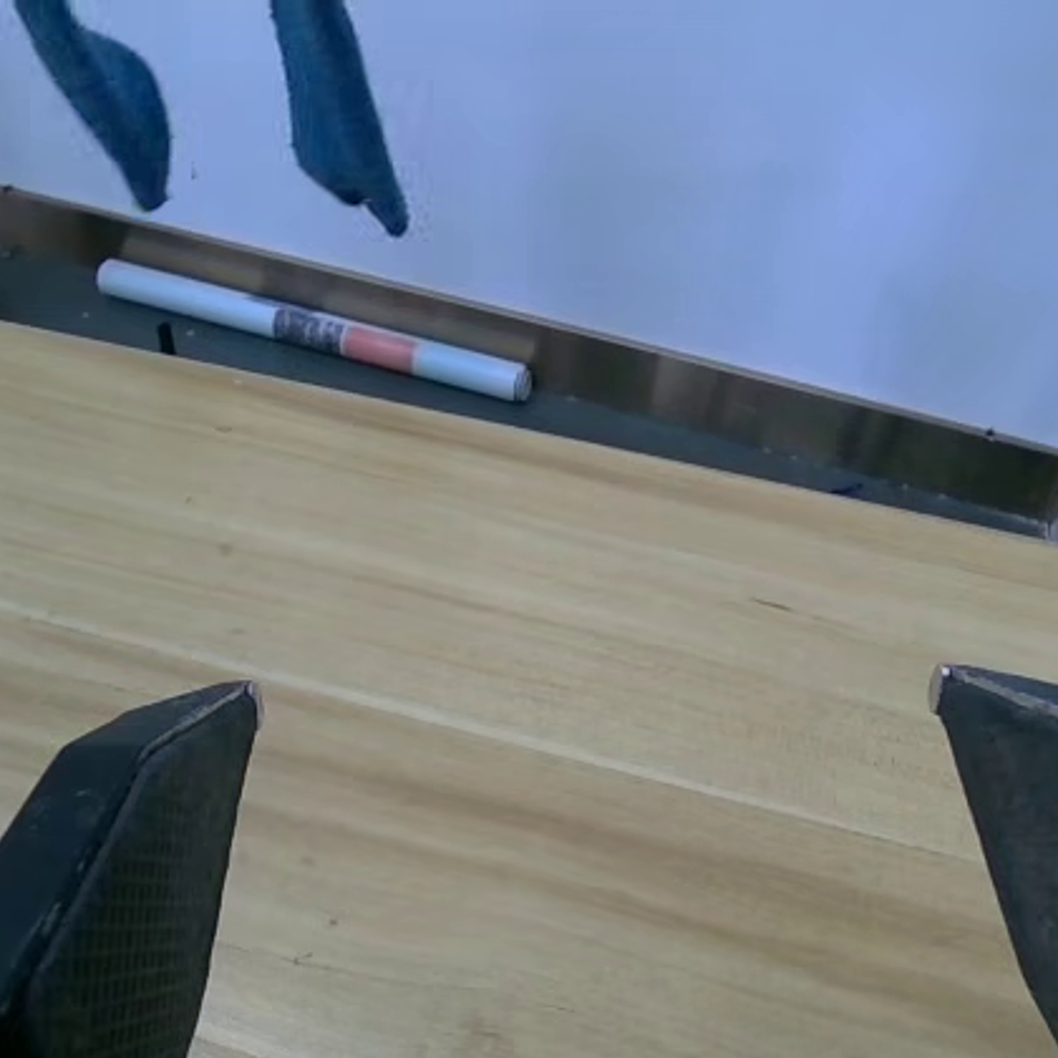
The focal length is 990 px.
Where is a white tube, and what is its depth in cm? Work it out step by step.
Position in the image: (505, 379)
Edge pixels: (100, 274), (529, 385)
Apparent span = √((529 − 100)² + (385 − 274)²) = 443 px
Physical span ≈ 57.5 cm
Distance from the camera = focal length × physical span / apparent span = 990 × 57.5 / 443 = 128.5 cm
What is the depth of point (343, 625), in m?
0.258
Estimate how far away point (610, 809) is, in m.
0.225
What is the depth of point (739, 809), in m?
0.225
